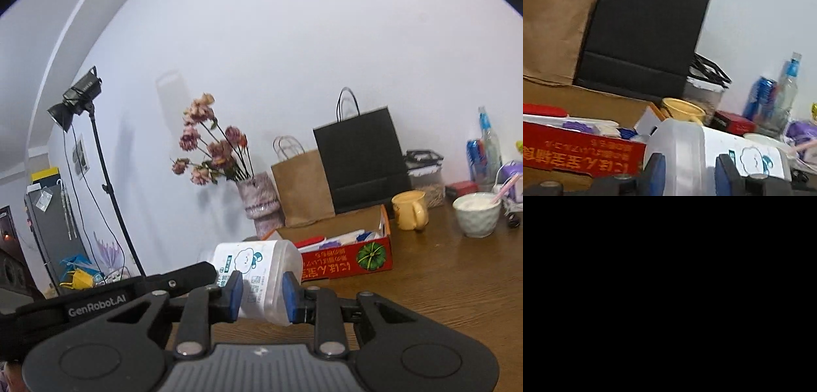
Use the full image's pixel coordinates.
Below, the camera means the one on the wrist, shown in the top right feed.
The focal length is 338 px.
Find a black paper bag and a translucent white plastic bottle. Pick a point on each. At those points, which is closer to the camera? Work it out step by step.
Black paper bag: at (645, 40), depth ~ 76.7 cm
Translucent white plastic bottle: at (694, 176), depth ~ 14.7 cm
Depths: 14.7 < 76.7
Closer: translucent white plastic bottle
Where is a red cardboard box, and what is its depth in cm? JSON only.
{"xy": [549, 148], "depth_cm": 42.2}
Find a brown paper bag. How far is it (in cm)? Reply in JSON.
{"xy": [541, 35], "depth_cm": 73.2}
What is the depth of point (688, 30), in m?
0.789
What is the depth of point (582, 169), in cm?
44.8
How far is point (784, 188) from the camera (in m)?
0.096
